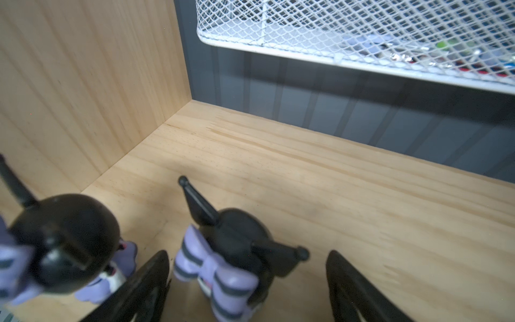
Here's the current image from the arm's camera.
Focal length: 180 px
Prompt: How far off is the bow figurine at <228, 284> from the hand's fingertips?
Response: 1.8 inches

